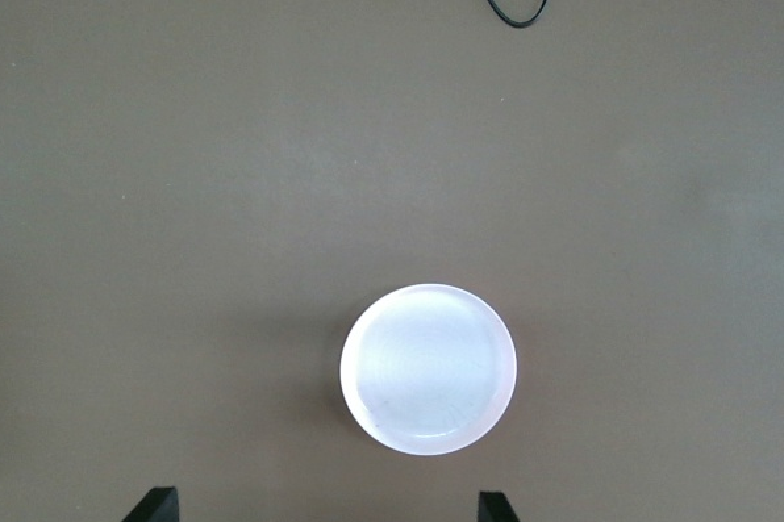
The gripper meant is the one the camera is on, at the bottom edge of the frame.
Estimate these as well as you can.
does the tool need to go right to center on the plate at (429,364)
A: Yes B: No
A
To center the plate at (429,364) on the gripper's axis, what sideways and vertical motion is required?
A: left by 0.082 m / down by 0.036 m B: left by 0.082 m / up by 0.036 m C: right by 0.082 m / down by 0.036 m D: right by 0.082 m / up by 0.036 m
C
